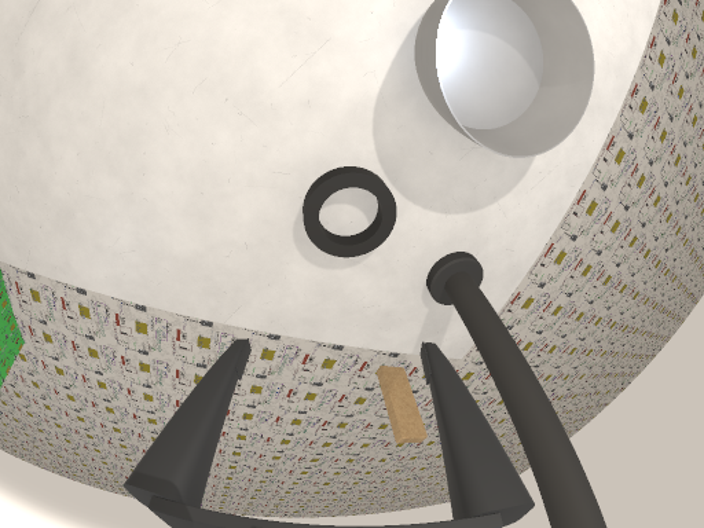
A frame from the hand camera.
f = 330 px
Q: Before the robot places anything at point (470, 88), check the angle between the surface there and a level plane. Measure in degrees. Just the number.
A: 0
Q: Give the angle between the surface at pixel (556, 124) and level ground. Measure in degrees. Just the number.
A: 87
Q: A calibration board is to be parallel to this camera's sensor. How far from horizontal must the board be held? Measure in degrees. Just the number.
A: 36
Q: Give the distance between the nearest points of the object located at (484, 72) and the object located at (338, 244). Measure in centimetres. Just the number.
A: 10
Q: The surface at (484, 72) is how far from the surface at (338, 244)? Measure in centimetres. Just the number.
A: 28
